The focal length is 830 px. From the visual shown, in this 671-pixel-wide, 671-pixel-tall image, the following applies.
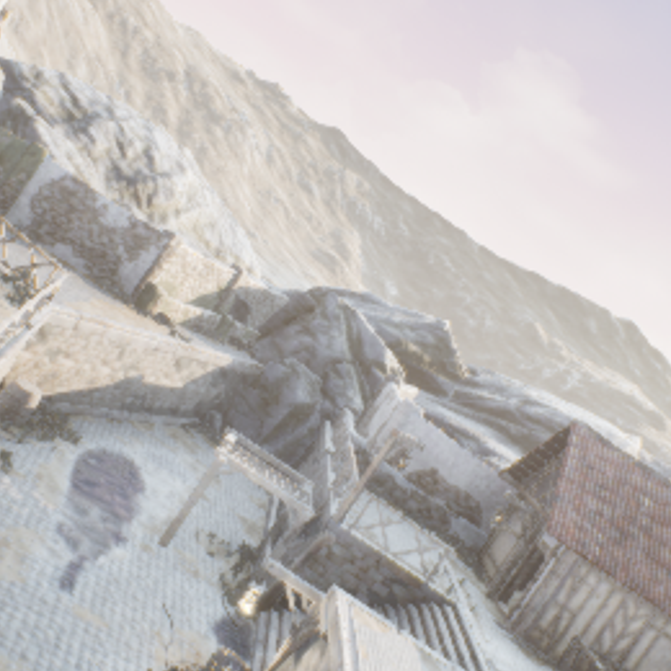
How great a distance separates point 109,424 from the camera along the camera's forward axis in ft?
95.4

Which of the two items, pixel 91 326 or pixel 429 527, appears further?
pixel 429 527

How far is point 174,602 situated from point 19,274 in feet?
34.6

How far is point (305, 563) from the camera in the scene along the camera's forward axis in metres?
22.7

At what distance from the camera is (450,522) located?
95.9 ft

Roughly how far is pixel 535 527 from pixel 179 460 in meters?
12.8

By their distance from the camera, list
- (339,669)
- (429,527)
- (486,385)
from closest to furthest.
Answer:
(339,669) → (429,527) → (486,385)

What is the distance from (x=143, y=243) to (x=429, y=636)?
18.6 metres

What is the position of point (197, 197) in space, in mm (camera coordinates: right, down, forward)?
(-7587, -7620, 44966)

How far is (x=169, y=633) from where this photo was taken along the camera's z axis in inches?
749

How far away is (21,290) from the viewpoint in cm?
2355

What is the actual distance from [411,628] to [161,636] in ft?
21.6

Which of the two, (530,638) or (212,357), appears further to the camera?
(212,357)

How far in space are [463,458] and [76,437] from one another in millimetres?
13251

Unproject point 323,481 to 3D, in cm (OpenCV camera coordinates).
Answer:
(-38, 471, 2713)

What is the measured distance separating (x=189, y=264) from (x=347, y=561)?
53.0 ft

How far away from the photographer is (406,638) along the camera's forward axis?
59.0ft

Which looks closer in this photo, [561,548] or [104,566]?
[104,566]

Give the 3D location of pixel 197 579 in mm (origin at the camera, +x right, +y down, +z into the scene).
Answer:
(-3701, 6497, 22447)

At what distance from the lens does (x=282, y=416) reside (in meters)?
35.7

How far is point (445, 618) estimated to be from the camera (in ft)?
72.6

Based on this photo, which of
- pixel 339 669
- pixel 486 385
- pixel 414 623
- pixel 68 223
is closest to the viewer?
pixel 339 669

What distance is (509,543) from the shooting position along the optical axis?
2732 centimetres
